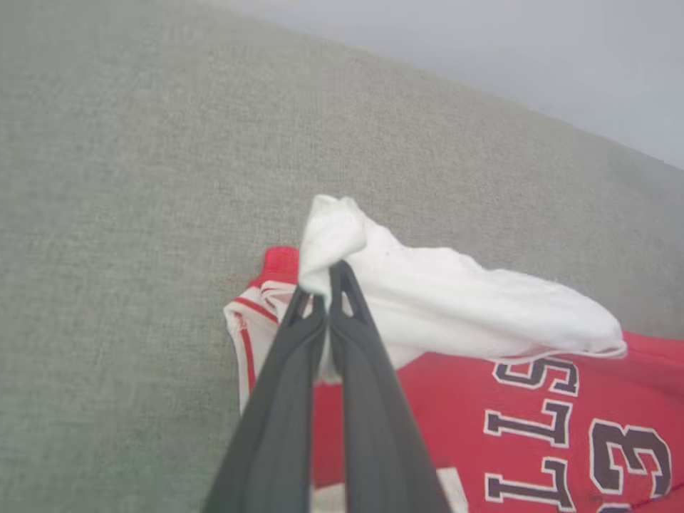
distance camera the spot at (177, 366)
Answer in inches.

Approx. 6.6 in

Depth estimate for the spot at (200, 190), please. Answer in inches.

Approx. 8.3 in

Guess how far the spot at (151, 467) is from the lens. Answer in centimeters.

Approx. 15.0 cm

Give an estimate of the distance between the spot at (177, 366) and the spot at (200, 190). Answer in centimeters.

Approx. 10.2 cm

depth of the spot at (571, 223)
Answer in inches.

Approx. 12.1 in

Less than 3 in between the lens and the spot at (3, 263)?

No

